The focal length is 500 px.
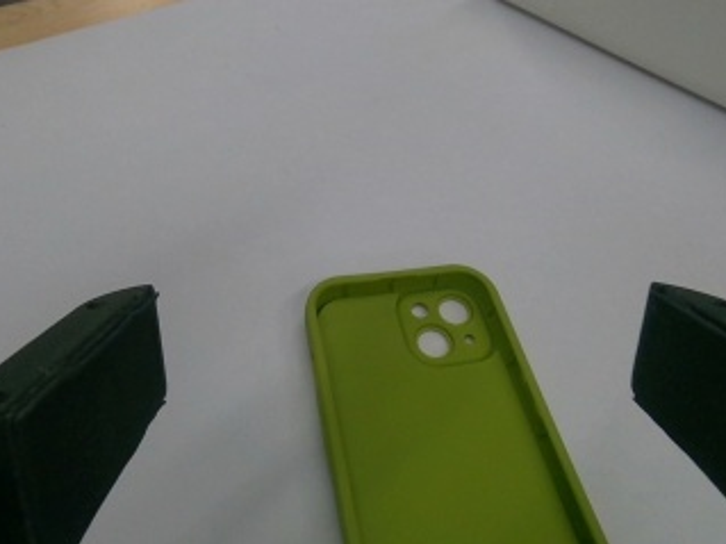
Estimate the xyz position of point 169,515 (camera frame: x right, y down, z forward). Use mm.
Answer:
(-58, 73, 145)

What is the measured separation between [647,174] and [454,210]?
0.120 m

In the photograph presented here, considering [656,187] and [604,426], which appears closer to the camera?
[604,426]

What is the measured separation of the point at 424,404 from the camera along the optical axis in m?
0.175

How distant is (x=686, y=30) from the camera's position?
0.312 meters

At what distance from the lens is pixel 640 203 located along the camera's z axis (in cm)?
26.0

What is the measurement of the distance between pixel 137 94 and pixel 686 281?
29.2 cm

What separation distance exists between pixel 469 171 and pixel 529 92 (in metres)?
0.094

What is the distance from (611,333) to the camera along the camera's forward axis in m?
0.206

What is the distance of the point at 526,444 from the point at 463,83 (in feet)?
0.743

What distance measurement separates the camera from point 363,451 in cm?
16.2

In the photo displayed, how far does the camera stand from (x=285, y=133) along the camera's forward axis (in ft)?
0.853

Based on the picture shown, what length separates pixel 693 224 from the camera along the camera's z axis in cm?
25.5

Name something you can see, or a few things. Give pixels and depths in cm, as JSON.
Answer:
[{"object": "green phone case", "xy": [444, 419], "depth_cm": 17.3}]

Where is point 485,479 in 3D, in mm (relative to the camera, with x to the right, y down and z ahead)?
(40, 68, 162)

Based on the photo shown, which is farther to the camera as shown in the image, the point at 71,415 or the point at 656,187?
the point at 656,187

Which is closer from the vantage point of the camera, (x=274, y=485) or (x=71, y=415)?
(x=71, y=415)

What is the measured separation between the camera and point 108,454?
7.1cm
